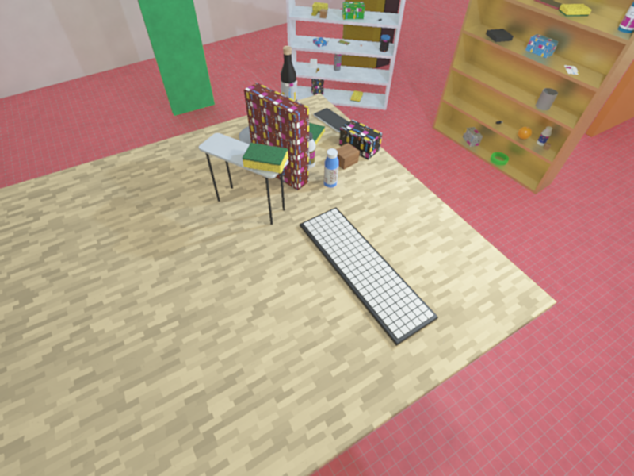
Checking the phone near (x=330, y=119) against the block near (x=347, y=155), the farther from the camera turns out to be the phone.
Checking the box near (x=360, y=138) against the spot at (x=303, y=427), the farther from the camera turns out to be the box near (x=360, y=138).
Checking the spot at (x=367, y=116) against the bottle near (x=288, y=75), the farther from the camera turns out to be the spot at (x=367, y=116).
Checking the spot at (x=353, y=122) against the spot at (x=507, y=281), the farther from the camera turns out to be the spot at (x=353, y=122).
